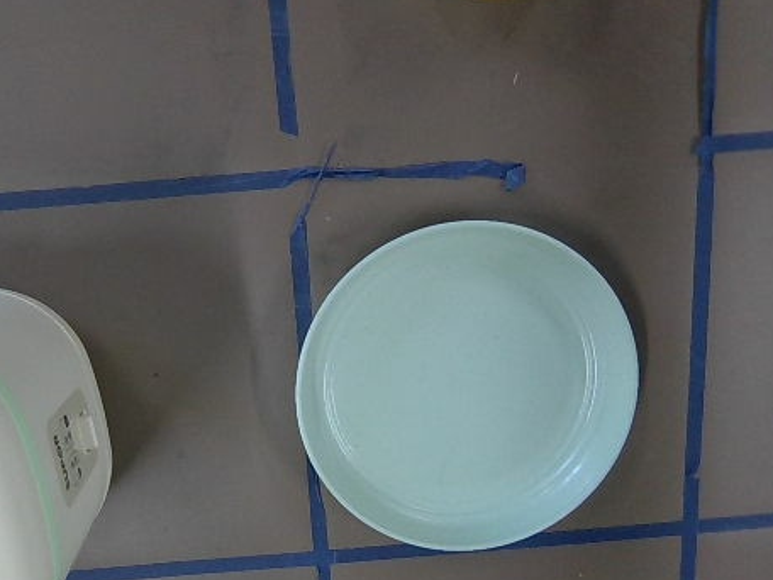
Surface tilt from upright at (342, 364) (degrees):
76 degrees
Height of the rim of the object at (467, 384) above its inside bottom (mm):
14 mm
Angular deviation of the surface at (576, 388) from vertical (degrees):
79 degrees
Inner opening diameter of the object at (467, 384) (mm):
188 mm
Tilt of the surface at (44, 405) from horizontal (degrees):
86 degrees
